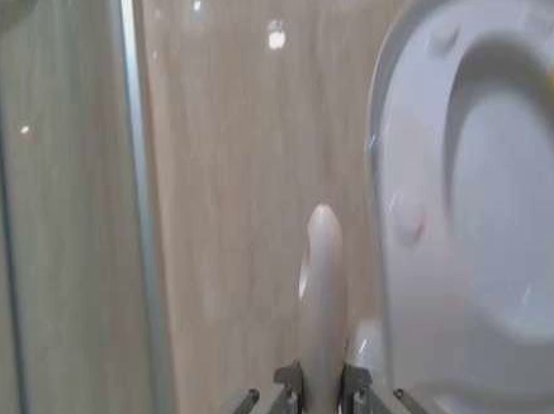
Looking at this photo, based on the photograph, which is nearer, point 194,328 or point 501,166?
point 501,166

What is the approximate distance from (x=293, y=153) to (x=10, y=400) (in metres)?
0.588

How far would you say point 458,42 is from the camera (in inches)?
23.17

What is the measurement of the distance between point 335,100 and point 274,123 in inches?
5.29

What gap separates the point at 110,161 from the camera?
2.629 feet

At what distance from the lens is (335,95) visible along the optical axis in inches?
35.09

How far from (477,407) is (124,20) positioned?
843mm

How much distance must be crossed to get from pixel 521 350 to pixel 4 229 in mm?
611

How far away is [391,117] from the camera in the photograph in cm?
56.9

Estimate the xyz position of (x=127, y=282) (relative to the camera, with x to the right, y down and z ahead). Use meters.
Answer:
(-0.283, 0.109, 0.798)

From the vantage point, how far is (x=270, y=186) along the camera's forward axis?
34.80 inches

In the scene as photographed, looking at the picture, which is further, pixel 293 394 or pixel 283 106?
pixel 283 106

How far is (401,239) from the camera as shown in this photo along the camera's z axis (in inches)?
19.82

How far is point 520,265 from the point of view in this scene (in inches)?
21.46

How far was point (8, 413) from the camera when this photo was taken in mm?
464

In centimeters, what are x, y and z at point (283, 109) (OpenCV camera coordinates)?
(1.4, -15.4, 89.7)

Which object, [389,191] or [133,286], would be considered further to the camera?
[133,286]
